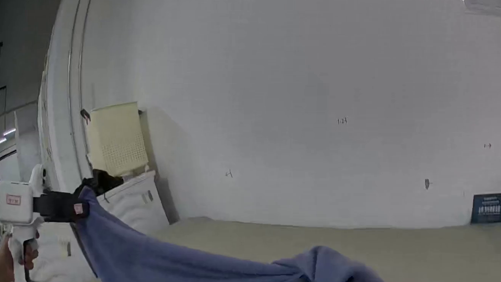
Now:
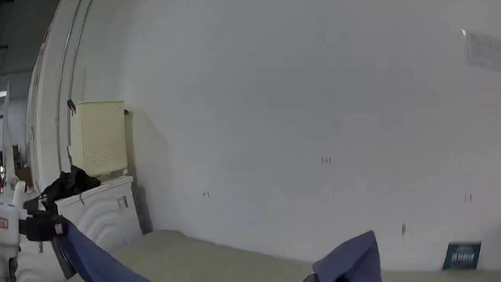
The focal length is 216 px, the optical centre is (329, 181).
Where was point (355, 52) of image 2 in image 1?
[355, 15]
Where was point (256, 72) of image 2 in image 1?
[262, 49]
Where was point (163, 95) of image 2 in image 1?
[173, 89]
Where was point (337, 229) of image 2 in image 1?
[361, 190]
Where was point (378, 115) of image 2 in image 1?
[387, 72]
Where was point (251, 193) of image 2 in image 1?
[272, 166]
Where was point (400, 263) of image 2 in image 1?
[427, 219]
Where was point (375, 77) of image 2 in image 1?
[379, 36]
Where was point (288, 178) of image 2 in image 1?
[307, 145]
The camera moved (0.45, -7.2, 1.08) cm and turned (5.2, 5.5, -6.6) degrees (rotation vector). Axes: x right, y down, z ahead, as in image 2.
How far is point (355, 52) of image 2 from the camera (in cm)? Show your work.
In image 1: (355, 15)
Lens distortion: too large to triangulate
Estimated depth ≈ 75.7 cm
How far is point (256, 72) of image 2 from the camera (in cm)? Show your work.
In image 1: (262, 49)
Lens distortion: too large to triangulate
Estimated depth ≈ 82.5 cm
